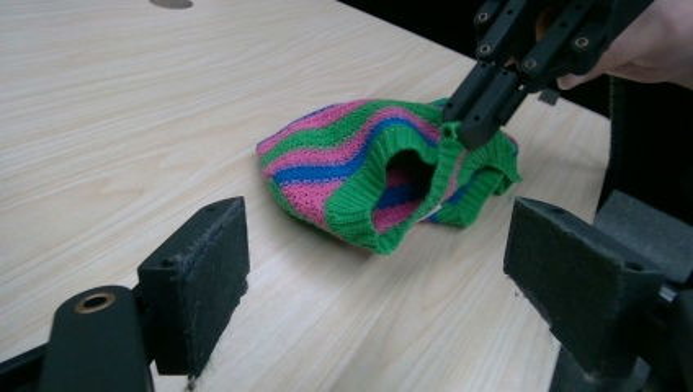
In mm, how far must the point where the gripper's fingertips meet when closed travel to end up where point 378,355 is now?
87

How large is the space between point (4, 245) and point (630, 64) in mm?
357

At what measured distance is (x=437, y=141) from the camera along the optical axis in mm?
209

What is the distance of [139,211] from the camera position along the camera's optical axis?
20.1 cm

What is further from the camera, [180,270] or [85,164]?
[85,164]

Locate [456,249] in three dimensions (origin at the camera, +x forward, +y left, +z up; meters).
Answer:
(0.227, -0.071, -0.034)

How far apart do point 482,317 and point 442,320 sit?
25mm

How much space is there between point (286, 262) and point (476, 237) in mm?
128

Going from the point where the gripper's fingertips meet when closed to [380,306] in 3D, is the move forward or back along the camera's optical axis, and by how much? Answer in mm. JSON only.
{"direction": "forward", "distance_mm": 74}

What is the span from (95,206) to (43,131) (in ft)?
0.27

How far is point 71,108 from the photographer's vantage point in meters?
0.25

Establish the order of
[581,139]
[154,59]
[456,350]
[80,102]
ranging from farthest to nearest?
[581,139] > [154,59] > [80,102] > [456,350]

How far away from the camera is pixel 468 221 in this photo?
0.23 metres

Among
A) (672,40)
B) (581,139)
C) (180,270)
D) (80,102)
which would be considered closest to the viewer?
(180,270)

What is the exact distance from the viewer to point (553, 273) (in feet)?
0.26

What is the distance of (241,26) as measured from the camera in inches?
16.64

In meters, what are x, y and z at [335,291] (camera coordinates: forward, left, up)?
(0.188, 0.006, -0.051)

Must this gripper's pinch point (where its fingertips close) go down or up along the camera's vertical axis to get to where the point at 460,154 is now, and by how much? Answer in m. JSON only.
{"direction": "up", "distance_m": 0.030}

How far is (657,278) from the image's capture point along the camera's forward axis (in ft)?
0.20

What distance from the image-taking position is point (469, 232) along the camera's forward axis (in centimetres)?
24.0

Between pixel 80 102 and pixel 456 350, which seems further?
pixel 80 102

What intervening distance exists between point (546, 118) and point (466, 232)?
0.24m

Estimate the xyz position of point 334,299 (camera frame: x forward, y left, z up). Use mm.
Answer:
(185, 6, -54)

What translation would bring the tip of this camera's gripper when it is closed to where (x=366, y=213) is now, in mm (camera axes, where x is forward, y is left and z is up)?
(66, -1, -1)

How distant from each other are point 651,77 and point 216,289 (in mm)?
288

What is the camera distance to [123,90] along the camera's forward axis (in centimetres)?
28.2

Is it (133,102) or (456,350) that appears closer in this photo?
(456,350)
